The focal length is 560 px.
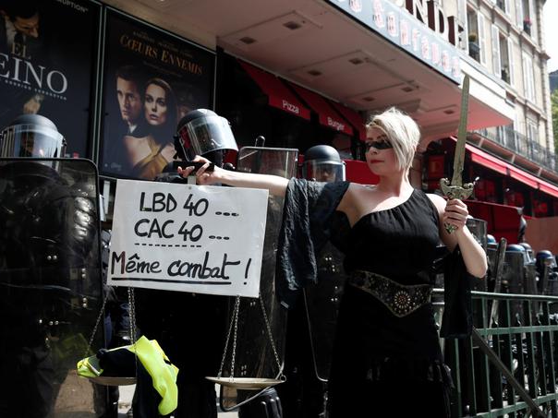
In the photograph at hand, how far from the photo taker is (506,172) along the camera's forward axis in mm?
16347

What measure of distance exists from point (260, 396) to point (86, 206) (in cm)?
119

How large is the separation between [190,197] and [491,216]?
8.26 meters

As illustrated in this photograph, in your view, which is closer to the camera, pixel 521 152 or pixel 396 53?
pixel 396 53

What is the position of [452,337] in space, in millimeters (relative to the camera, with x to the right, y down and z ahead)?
(748, 555, 2425)

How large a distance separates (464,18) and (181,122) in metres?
16.9

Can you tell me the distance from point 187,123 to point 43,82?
4481mm

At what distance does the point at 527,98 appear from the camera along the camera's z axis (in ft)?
75.6

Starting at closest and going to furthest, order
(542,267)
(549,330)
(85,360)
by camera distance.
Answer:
(85,360), (549,330), (542,267)

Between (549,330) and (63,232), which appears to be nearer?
(63,232)

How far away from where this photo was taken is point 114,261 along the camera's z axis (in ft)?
7.75

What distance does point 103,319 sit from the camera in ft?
8.13

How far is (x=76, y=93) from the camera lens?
282 inches

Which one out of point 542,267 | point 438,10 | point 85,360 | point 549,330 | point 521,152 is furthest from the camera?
point 521,152

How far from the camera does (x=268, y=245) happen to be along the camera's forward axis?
297 centimetres

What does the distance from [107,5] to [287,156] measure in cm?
518

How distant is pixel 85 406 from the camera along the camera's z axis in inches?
95.5

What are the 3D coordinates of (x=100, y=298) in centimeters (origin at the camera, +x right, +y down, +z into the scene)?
(-80, 40, 249)

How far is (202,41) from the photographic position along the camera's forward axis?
880 centimetres

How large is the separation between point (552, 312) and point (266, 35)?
18.7ft

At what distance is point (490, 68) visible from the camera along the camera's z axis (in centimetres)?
1964

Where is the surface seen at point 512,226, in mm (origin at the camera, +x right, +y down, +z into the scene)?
(3980, 300, 9599)

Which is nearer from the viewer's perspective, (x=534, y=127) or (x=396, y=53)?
(x=396, y=53)
